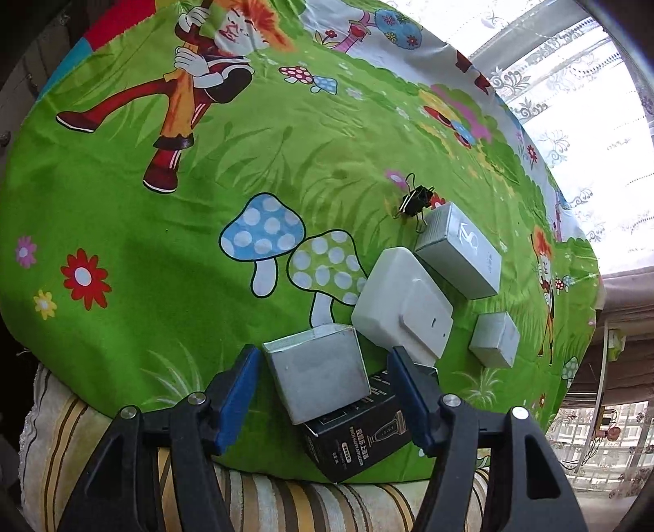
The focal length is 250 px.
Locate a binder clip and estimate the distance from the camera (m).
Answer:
(417,201), 0.182 m

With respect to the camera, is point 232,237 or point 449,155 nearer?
point 232,237

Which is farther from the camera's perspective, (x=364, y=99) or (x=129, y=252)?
(x=364, y=99)

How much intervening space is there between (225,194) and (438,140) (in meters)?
0.261

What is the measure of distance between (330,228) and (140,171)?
0.452ft

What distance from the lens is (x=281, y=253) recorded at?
152mm

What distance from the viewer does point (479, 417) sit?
0.066m

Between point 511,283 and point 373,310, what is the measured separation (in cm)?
24.6

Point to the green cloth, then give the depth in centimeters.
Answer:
[164,254], 12.4 centimeters

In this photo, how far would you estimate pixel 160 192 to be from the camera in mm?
128

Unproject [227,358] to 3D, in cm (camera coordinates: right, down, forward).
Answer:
(-5.3, 4.2, 13.1)

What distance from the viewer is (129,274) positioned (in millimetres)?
113

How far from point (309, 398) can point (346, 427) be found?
0.024 m

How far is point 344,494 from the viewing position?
0.437 feet

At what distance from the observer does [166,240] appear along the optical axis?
0.126 m

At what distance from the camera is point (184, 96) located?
0.445 ft

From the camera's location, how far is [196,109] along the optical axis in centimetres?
14.3

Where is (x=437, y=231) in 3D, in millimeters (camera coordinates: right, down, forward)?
(87, -39, 173)

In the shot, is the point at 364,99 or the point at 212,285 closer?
the point at 212,285
